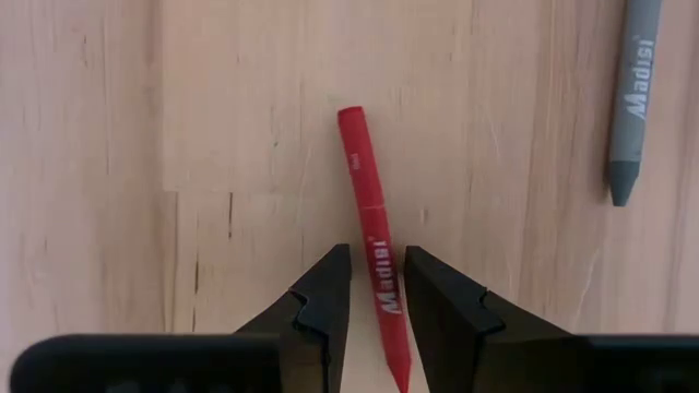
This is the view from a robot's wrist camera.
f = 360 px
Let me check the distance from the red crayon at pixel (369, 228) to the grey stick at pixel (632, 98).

3.3 in

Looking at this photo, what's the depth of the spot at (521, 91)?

3.9 in

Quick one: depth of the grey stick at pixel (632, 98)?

3.9 in

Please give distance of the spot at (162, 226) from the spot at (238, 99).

1.6 in

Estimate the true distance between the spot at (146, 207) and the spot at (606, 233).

5.2 in

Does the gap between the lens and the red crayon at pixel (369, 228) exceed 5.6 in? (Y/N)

N

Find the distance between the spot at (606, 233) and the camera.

4.1 in

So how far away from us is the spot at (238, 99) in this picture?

3.8 in

